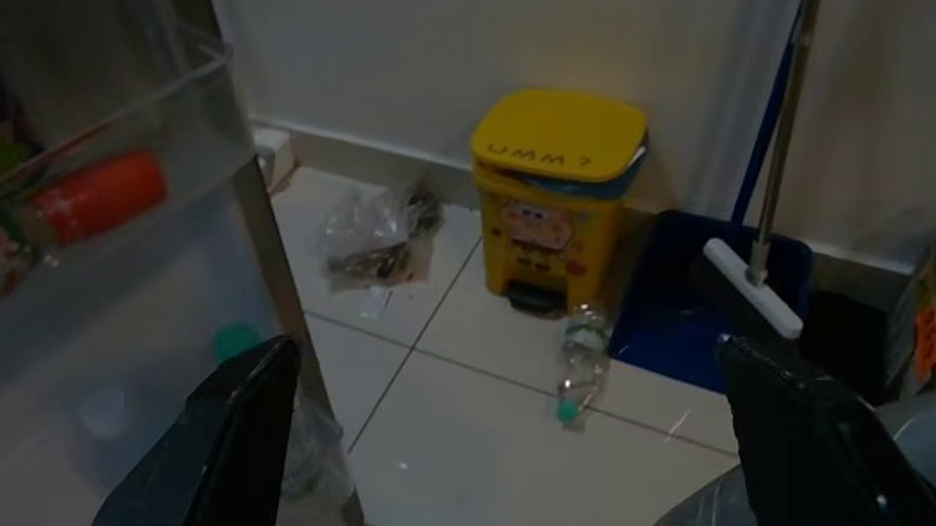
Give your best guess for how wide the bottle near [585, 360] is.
I'd say 6.3 cm.

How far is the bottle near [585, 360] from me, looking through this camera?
Approximately 103.7 cm.

